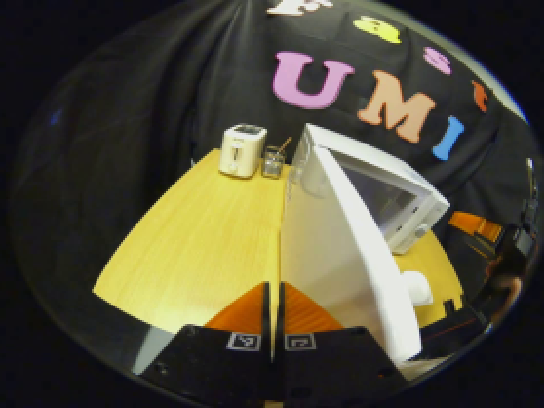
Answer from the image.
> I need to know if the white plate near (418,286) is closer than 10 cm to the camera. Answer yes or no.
no
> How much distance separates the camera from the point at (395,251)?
about 43.9 cm
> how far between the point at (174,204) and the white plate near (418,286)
about 73.0 cm
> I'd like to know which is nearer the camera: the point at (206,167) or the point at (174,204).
the point at (174,204)
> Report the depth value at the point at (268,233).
about 42.9 cm
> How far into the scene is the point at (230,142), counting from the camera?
about 52.7 cm
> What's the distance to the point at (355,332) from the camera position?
about 6.1 cm
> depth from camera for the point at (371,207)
about 51.8 cm
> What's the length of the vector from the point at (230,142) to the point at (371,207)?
about 50.2 cm
